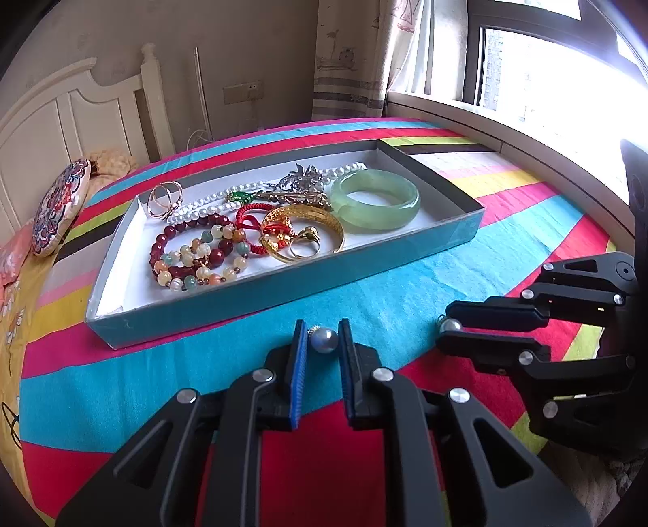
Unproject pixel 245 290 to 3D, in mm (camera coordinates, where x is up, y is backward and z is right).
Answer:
(-11, -122, -39)

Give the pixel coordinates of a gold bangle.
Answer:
(308, 232)

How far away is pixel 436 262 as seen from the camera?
16.4 centimetres

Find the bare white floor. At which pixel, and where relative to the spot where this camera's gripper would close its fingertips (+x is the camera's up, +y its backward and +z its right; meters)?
[121,291], offset (0.017, -0.012, -0.151)

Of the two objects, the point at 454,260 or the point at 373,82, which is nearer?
the point at 454,260

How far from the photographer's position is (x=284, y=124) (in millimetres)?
1007

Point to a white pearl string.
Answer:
[212, 208]

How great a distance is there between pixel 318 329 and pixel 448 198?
0.535 feet

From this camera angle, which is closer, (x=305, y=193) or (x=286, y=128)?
(x=305, y=193)

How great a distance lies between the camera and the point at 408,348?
121 millimetres

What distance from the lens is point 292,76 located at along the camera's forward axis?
86.1cm

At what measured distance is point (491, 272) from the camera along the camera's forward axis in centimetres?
15.6

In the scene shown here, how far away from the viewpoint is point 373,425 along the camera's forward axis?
0.065 meters

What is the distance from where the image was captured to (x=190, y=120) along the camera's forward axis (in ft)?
2.605

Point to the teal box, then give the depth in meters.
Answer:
(283,279), 0.127 meters

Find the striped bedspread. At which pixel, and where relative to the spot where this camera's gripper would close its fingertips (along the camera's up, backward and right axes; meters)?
(405, 299), offset (0.016, -0.013, 0.049)

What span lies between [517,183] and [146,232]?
489 millimetres

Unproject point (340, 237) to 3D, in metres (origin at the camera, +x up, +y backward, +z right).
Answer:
(0.021, -0.176, 0.012)

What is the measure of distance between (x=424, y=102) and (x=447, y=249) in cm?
57.2

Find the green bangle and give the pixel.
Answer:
(376, 199)

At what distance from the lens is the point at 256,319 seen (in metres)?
0.136

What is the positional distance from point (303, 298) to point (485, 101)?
1064 millimetres

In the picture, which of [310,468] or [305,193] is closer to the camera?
[310,468]
